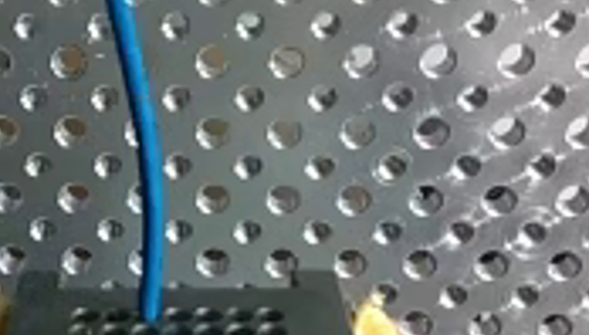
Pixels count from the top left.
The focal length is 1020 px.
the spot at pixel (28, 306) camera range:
12.3 cm
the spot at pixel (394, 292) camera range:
30.7 cm
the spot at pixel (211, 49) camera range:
27.8 cm
